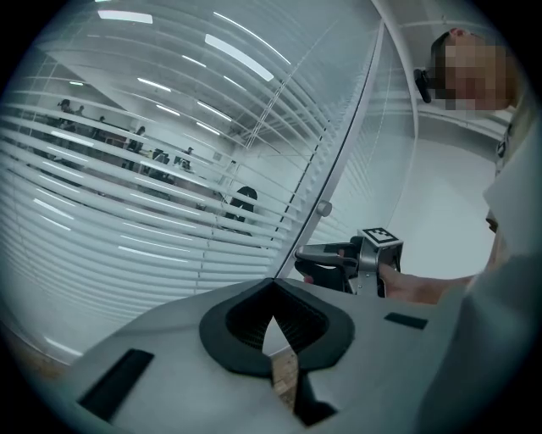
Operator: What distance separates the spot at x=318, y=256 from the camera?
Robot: Approx. 7.7in
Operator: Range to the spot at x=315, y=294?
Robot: Approx. 2.9in
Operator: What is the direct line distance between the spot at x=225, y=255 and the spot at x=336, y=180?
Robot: Approx. 11.0in
